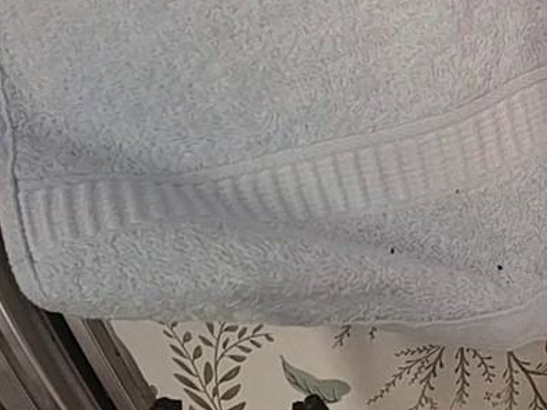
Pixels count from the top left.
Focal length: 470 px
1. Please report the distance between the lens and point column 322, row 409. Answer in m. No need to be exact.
0.09 m
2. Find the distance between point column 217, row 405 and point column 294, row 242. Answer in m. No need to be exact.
0.08 m
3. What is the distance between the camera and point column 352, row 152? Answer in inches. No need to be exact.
5 in
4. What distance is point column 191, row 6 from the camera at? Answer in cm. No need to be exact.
12 cm
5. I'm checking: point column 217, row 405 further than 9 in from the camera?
No
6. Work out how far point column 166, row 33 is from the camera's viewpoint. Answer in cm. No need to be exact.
13 cm
